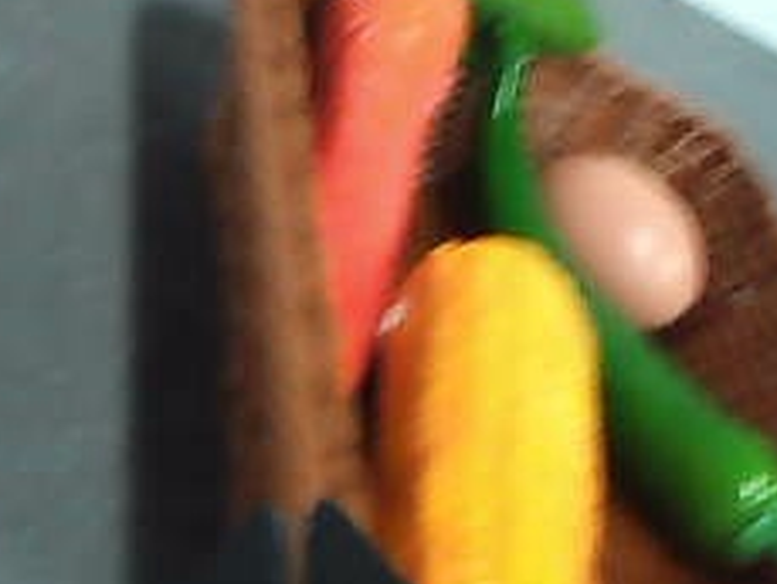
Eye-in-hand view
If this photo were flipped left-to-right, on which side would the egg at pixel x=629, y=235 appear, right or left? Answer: left
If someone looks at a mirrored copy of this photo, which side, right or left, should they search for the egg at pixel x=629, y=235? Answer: left
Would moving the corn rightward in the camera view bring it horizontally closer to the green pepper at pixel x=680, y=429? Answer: yes
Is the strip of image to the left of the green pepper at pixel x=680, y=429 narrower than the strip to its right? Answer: no
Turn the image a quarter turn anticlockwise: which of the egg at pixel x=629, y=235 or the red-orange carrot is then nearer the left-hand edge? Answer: the red-orange carrot
